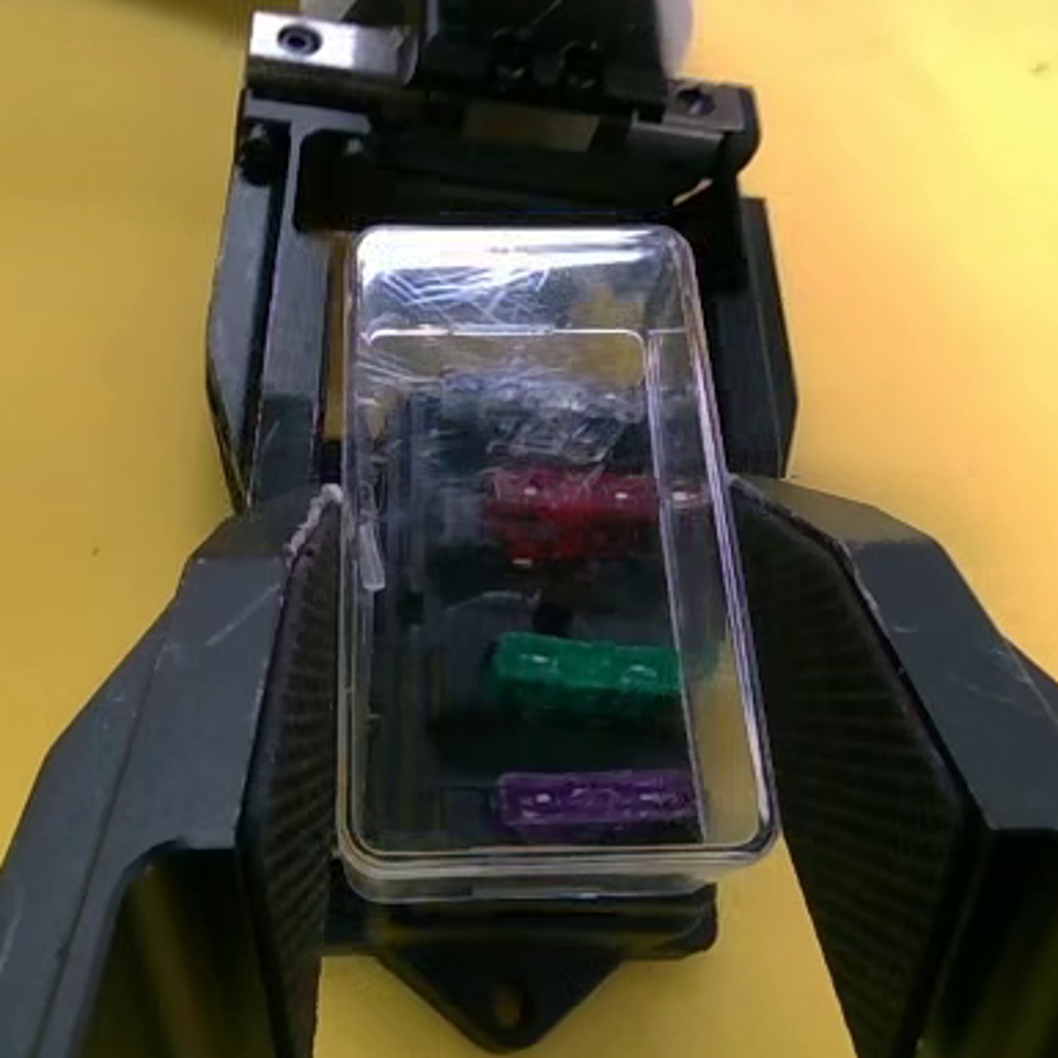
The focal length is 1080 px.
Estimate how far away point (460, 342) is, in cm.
12.0
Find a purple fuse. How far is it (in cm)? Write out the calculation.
Position in the image: (625, 803)
Opposite edges: (498, 806), (696, 806)
Size in pixels = 696 - 498 = 198 px
Actual size ≈ 1.8 cm
Distance = focal length × actual size / size in pixels = 1080 × 1.8 / 198 = 9.8 cm
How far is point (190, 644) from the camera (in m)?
0.070
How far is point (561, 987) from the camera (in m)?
0.119
